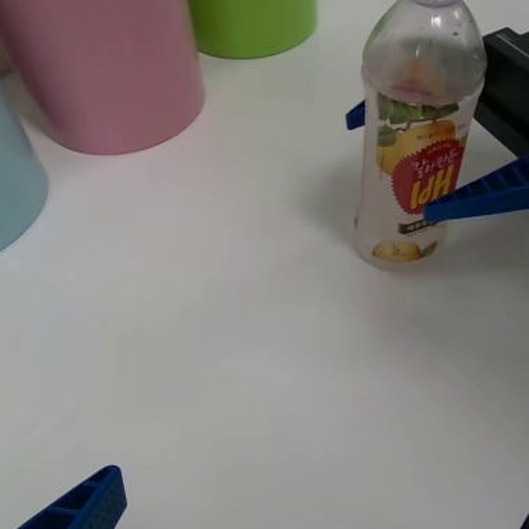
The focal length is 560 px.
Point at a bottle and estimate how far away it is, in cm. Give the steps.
Location: (416, 133)
Opposite edges: (365, 93), (477, 97)
Apparent size = √((477 − 365)² + (97 − 93)²) = 112 px
Physical size ≈ 5.9 cm
Distance from the camera = focal length × physical size / apparent size = 560 × 5.9 / 112 = 29.5 cm
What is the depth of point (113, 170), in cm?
45.9
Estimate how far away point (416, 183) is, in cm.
33.0
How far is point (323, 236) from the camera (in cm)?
41.9
